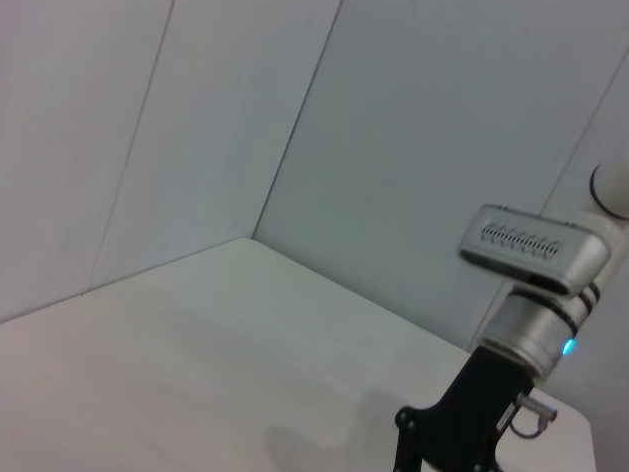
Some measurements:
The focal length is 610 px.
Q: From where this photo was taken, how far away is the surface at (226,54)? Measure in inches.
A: 27.2 inches
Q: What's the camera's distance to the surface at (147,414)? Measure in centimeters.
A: 53.7 centimeters
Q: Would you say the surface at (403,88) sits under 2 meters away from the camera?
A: yes
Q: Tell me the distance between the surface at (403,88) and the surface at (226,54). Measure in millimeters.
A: 329 millimeters
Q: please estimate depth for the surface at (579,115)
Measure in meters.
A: 0.854 meters
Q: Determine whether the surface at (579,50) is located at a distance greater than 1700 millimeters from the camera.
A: no
